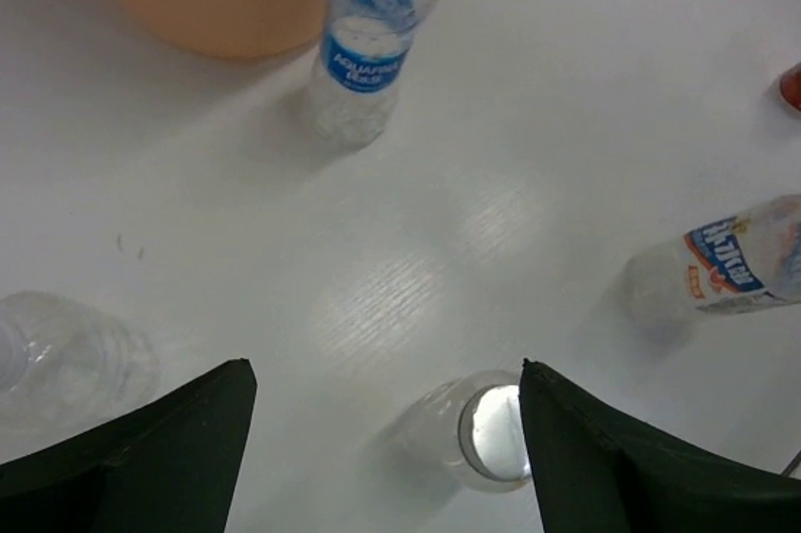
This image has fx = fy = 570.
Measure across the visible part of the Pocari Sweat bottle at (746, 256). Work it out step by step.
True size ≈ 6.4 cm
Edges: (739, 214), (755, 309)
Size in the image = √((755 - 739)² + (309 - 214)²) = 96 px
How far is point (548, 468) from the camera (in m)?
0.12
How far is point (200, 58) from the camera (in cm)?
44.0
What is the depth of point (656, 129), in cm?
51.7
